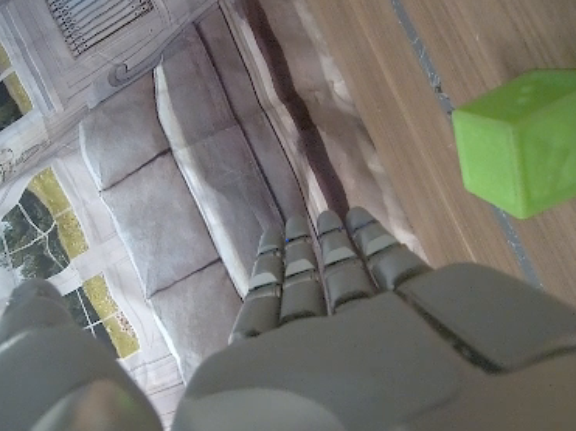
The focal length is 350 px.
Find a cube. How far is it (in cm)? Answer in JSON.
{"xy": [537, 129], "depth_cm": 17.7}
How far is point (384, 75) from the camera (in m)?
0.432
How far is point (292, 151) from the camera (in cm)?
58.0
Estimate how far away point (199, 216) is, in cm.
57.4
